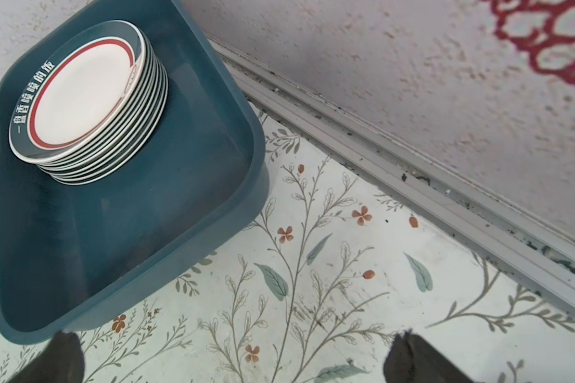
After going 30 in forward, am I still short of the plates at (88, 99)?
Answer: No
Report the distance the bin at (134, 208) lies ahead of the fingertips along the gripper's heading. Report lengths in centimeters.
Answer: 22.1 cm
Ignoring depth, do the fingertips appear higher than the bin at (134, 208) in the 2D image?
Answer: No
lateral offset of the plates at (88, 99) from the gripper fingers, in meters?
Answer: Left: 0.175 m
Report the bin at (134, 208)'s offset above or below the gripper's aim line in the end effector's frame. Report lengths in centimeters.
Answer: Down: 9.7 cm
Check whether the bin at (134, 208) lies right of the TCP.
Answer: No
